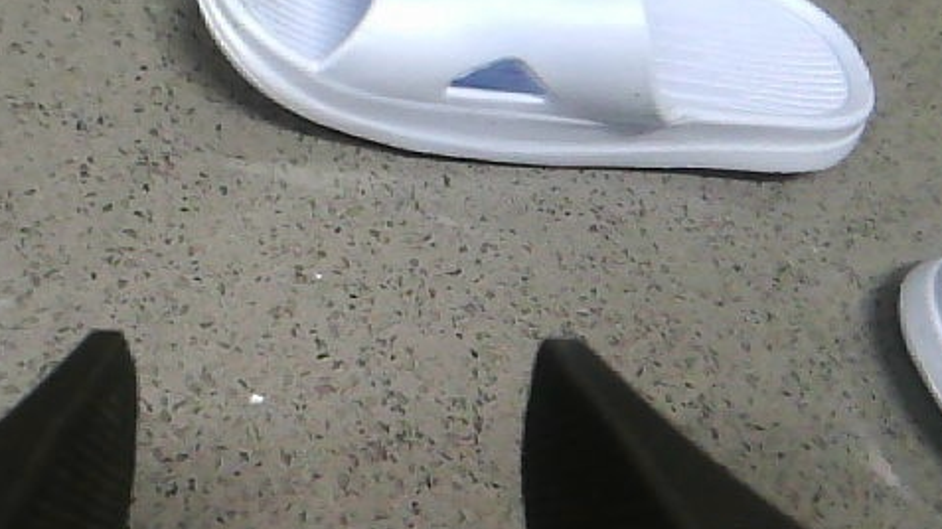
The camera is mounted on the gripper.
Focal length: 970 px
Q: The slipper at pixel 425,12: how far in front of the fingers, along the direction the hand points, in cm?
A: 15.6
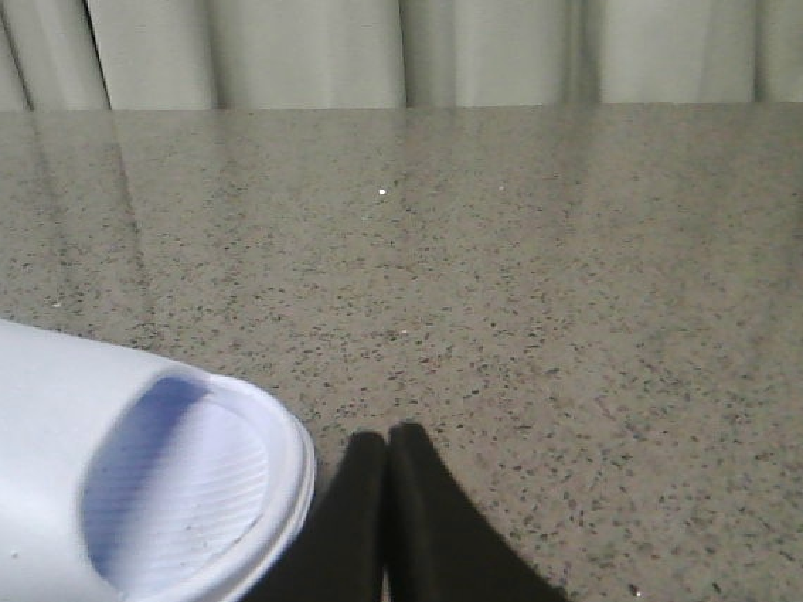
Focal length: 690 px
Q: The slipper at pixel 118,489: how far in front of the fingers, along the direction the hand points, in cm?
A: 5.1
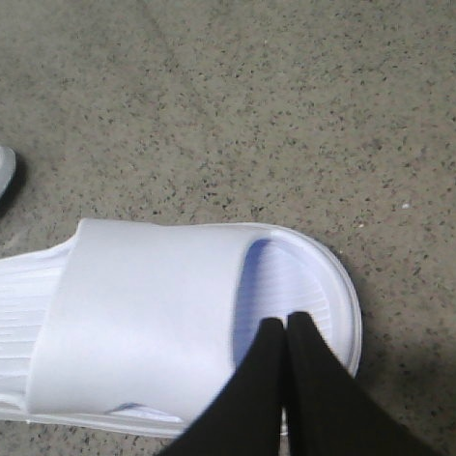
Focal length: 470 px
Q: The slipper at pixel 116,328: how far in front of the fingers, along the direction the hand points, in cm?
A: 6.4
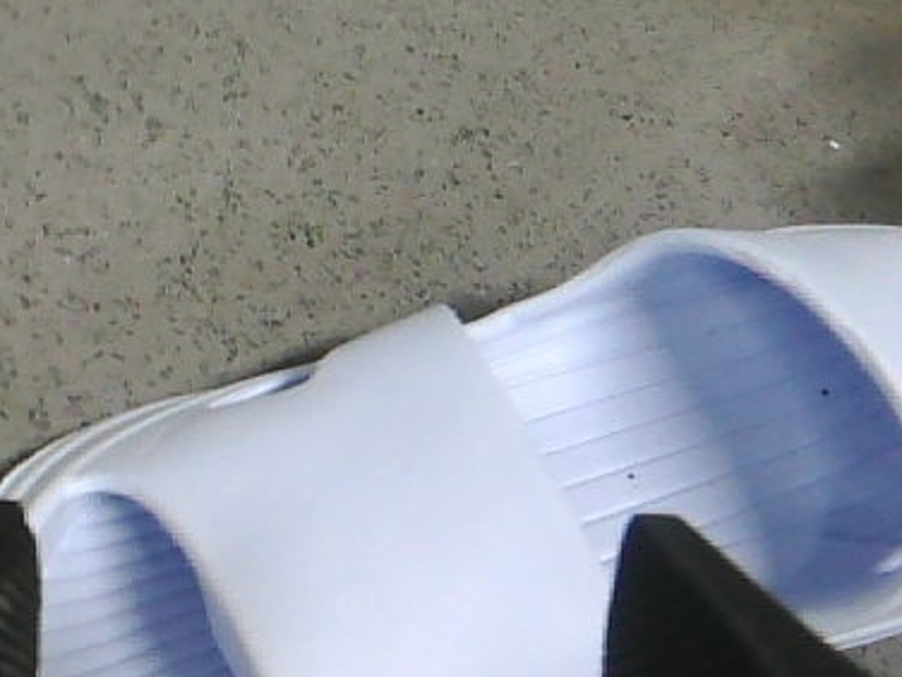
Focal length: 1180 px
Q: The slipper at pixel 327,577: how far in front of the fingers, along the direction the hand points, in cm?
A: 7.9
